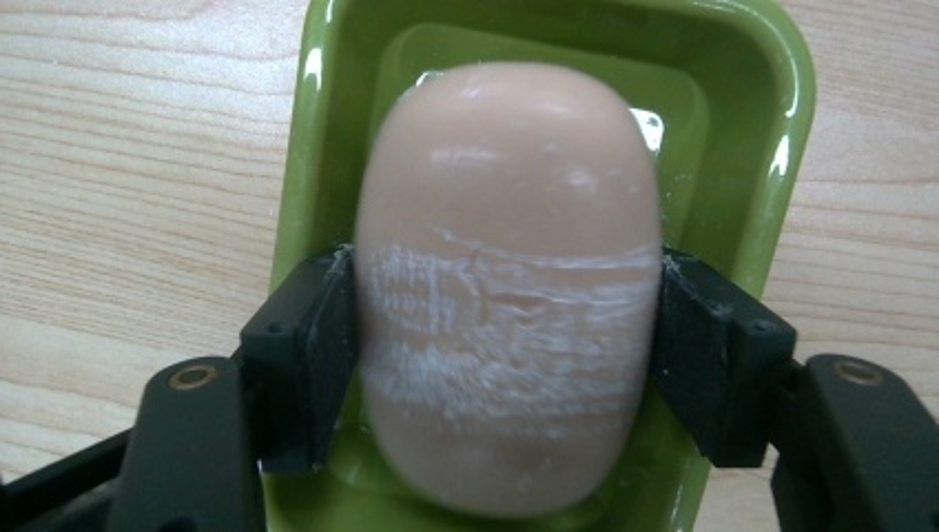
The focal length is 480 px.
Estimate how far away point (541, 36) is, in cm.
9.4
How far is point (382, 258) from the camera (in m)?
0.077
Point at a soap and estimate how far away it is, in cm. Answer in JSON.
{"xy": [510, 238], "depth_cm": 7.2}
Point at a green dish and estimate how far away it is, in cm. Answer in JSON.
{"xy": [705, 60], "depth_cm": 9.6}
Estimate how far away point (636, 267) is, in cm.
7.7
